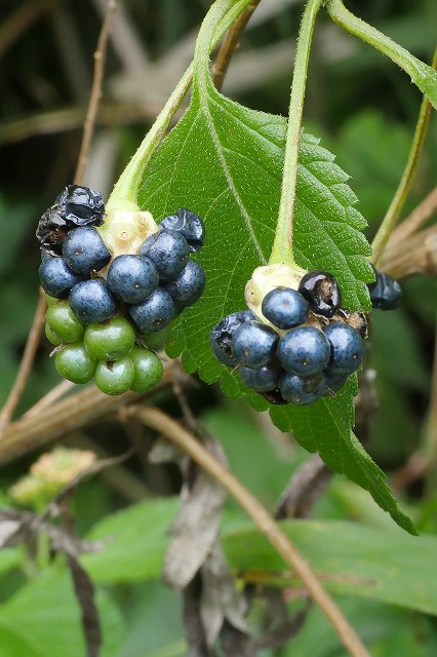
How far from the camera would you say the berry cluster at pixel 113,292 is? Use a full sentence.

Along the camera's viewing axis, the berry cluster at pixel 113,292 is 14.3 centimetres out.

From this vantage point, how far off is the green leaf at pixel 241,241? Use a full sentence.

The range from the camera to the green leaf at pixel 241,241 is 16.3 centimetres.

Figure out the depth difference between the spot at 191,357 and the closer ripe berry at pixel 228,336
Use a full sentence.

Taking the ripe berry at pixel 228,336 as the reference, the spot at 191,357 is farther away by 2.3 centimetres.

What's the distance to the dark purple berry at pixel 321,293 from the camera position? Use a full sentence.

The distance between the lens and the dark purple berry at pixel 321,293 is 14.2 centimetres.

Does the unripe green fruit at pixel 110,339 sit beyond the 9 centimetres mark from the camera? Write 1 for yes and 0 for no.

1

how about the spot at 89,275, is it farther than 10 centimetres from the camera
Write 1 for yes and 0 for no.

1

Ranking the spot at 338,201 and the spot at 435,203 by distance from the camera, which comes out farther? Use a full sentence.

Measured from the camera, the farther of the spot at 338,201 and the spot at 435,203 is the spot at 435,203.

Any idea how far the ripe berry at pixel 228,336 is from the berry cluster at pixel 113,292? Use a full sentence.

Measured point to point, the ripe berry at pixel 228,336 and the berry cluster at pixel 113,292 are 1.3 centimetres apart.

